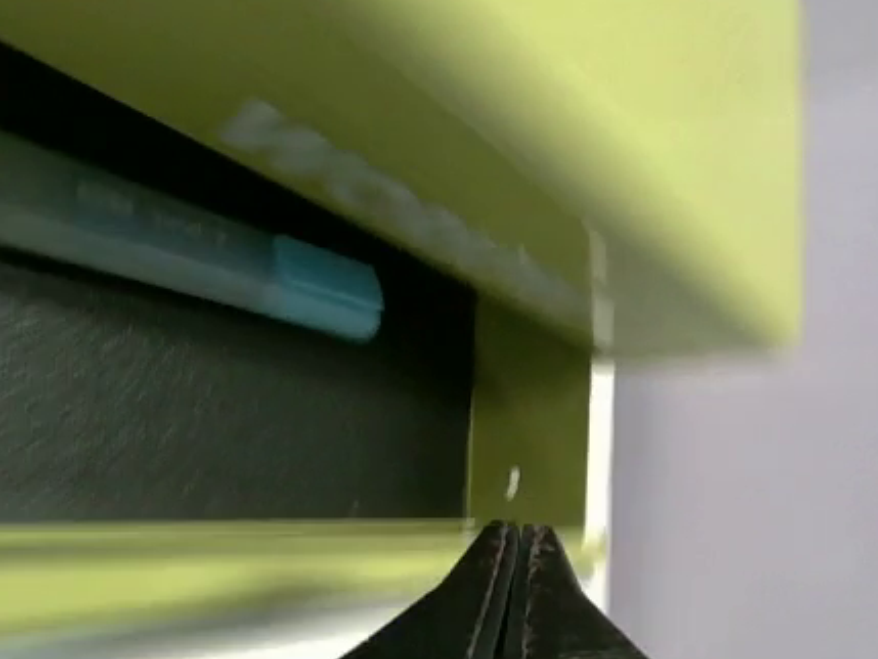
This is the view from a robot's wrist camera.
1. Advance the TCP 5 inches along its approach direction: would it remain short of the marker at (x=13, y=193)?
No
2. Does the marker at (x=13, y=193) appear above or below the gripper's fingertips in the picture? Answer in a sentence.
In the picture, the marker at (x=13, y=193) is above the gripper's fingertips.
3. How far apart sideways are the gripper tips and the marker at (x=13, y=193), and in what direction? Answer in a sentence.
With respect to the gripper tips, the lateral displacement of the marker at (x=13, y=193) is 4.1 inches left.
